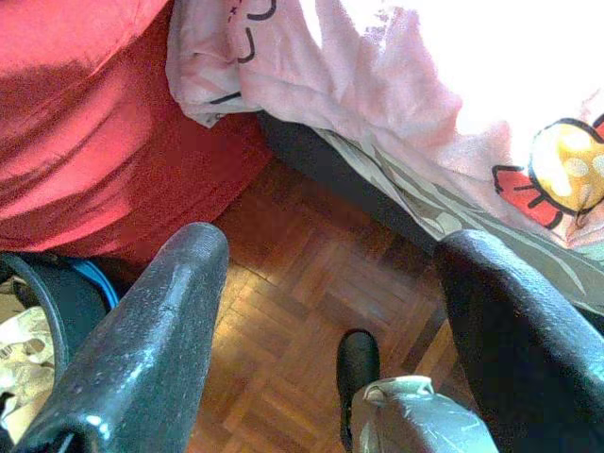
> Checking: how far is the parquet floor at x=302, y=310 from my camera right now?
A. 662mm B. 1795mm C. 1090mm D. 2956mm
A
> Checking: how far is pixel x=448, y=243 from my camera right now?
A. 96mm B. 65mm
A
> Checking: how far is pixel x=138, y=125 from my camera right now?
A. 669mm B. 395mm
B
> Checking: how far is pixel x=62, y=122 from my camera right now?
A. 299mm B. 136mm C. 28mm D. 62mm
A
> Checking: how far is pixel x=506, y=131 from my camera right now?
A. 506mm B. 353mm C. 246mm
C
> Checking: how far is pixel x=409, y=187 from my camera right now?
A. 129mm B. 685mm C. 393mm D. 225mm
C
